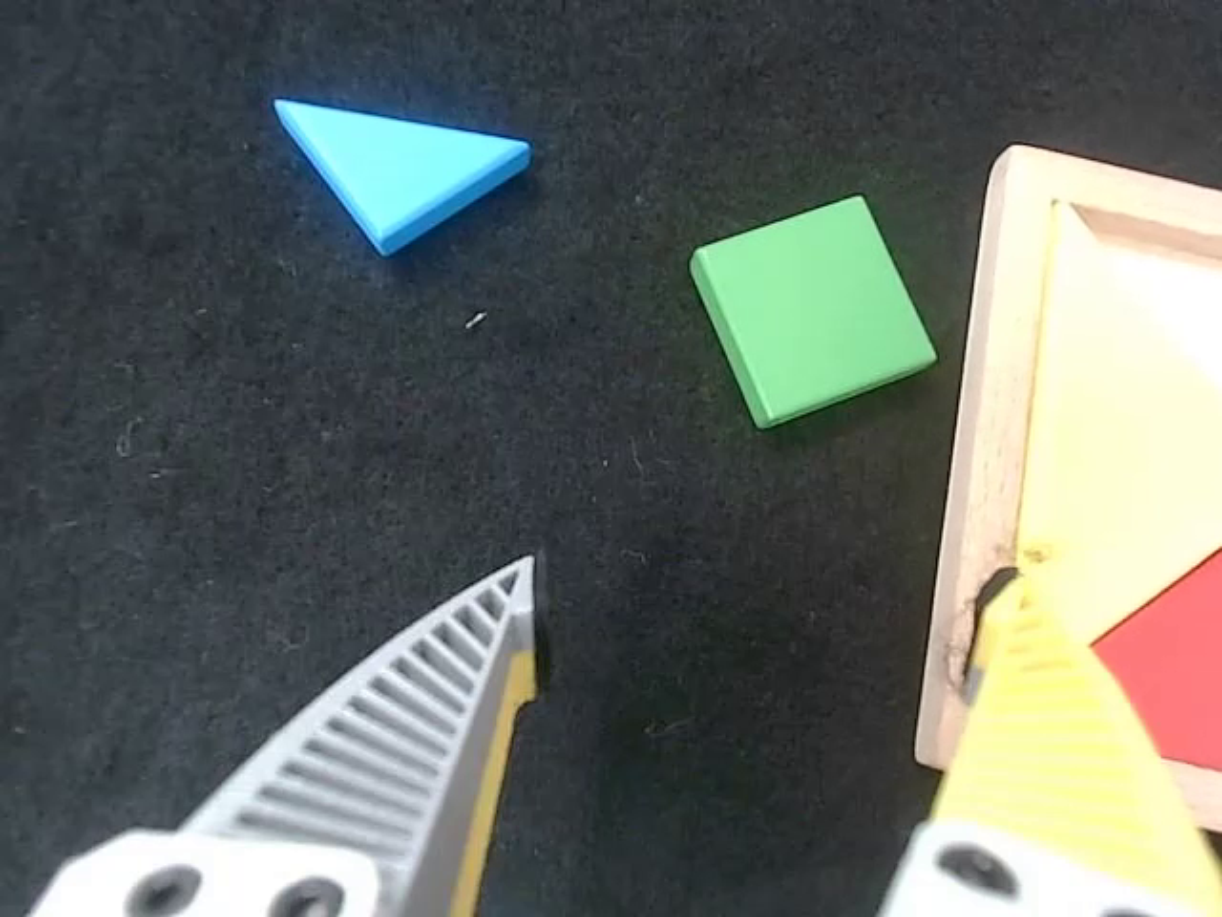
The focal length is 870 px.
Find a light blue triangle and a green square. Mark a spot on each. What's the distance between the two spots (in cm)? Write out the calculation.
Light blue triangle: pixel (403, 170), depth ≈ 15.9 cm
Green square: pixel (812, 308), depth ≈ 15.9 cm
Gap across the image ≈ 7.9 cm
Depth gap = 15.9 - 15.9 = 0.0 cm
Total distance = √(gap across the image² + depth gap²) = √(7.9² + 0.0²) = 7.9 cm
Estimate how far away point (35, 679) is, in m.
0.146
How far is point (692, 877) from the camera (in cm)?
14.8
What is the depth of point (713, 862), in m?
0.148
